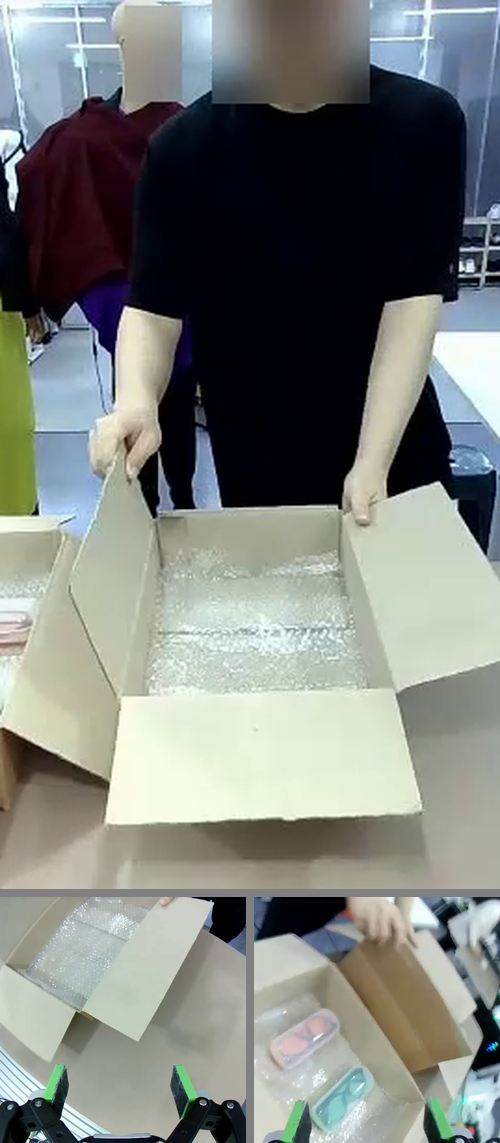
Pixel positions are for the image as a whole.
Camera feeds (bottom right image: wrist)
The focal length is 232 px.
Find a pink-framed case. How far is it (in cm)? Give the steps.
Position in the image: (304, 1038)
Endpoints: (296, 1025), (314, 1051)
Size in pixels = √((314 − 296)² + (1051 − 1025)²) = 32 px
Real size ≈ 6.2 cm
Depth = focal length × real size ÷ size in pixels = 232 × 6.2 ÷ 32 = 45.0 cm
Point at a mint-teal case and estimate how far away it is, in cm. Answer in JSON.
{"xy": [340, 1098], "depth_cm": 43.3}
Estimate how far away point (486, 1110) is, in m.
1.054
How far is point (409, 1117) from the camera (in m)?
0.464
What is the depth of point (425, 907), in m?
1.432
